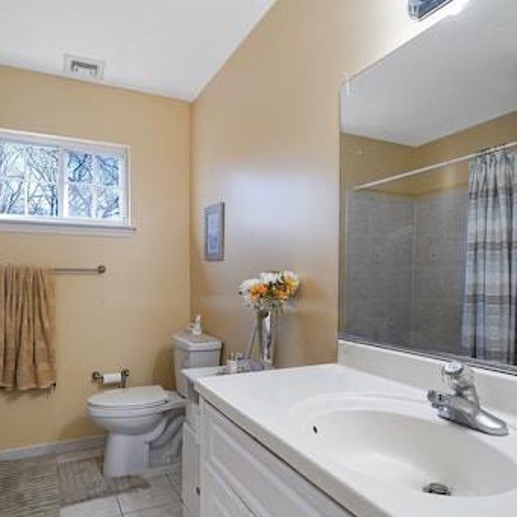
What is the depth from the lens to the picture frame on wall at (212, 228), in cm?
258.8
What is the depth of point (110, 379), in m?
2.72
